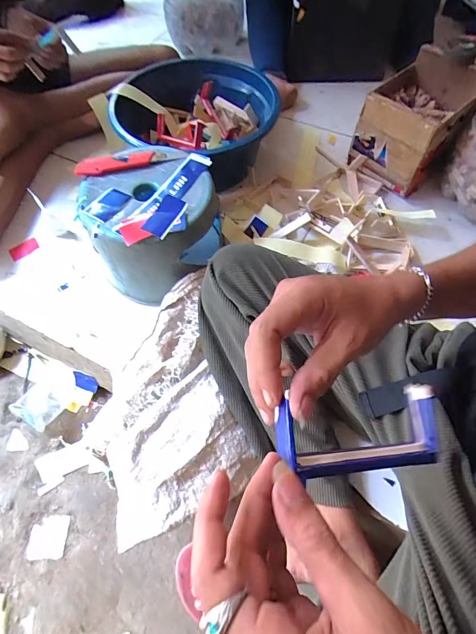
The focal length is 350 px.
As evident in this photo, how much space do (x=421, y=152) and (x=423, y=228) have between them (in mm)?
147

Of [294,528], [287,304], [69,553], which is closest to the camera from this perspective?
[294,528]

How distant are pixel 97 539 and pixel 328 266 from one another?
2.038 ft

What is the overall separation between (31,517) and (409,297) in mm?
687

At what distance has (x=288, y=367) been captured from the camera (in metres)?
0.273

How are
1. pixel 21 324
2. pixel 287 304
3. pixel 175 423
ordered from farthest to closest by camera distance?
pixel 21 324
pixel 175 423
pixel 287 304

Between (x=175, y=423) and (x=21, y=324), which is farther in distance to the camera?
(x=21, y=324)

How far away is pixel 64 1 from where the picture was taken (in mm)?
1112

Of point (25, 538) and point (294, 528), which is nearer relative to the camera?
point (294, 528)

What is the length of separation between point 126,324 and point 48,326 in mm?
142

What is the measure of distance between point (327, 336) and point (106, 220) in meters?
0.450

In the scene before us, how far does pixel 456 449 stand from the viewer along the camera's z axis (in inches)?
14.00

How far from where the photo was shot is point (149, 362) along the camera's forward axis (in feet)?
1.853

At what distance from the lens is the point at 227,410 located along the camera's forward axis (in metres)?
0.510

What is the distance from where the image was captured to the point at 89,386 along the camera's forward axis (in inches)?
27.14

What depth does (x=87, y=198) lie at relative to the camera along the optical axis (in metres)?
0.568

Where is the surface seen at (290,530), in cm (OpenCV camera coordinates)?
(2.5, 10.3, 17.0)

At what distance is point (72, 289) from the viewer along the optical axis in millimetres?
681

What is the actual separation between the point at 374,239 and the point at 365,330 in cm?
54.8

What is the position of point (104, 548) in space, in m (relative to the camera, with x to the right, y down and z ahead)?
(-0.221, 0.383, 0.583)

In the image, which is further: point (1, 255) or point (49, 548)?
point (1, 255)

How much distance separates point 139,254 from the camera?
1.814ft

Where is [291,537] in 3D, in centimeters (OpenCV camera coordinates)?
(2.5, 10.6, 16.9)
